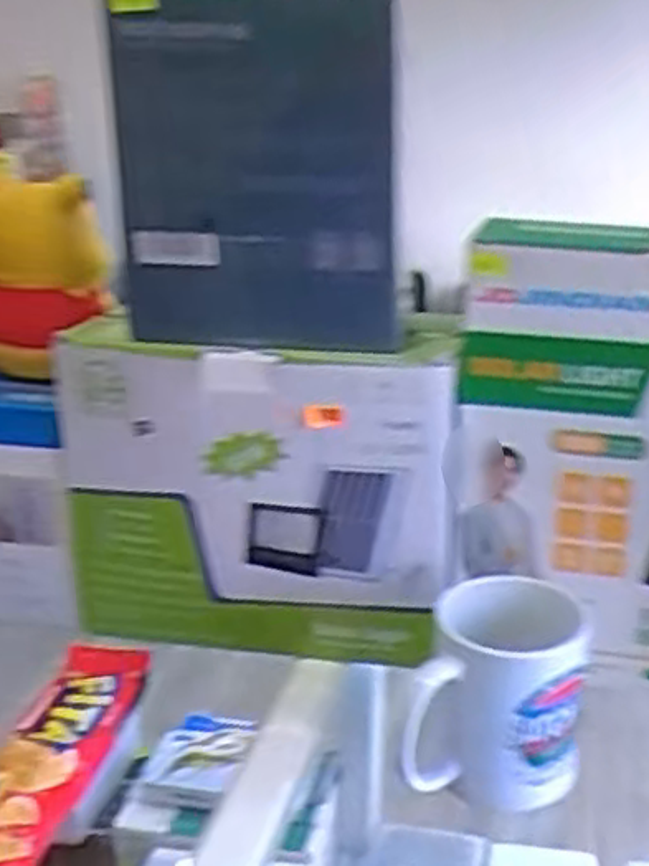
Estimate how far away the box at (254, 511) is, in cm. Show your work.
Opposite edges: (67, 488), (447, 488)
Actual span ≈ 23.9 cm
Apparent span = 447 - 67 = 380 px
Focal length ≈ 1020 px
Distance from the camera = focal length * actual span / apparent span = 1020 * 23.9 / 380 = 64.2 cm
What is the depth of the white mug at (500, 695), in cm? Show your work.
Opposite edges: (497, 575), (497, 810)
Actual span ≈ 13.0 cm
Apparent span = 810 - 575 = 235 px
Distance from the camera = focal length * actual span / apparent span = 1020 * 13.0 / 235 = 56.4 cm
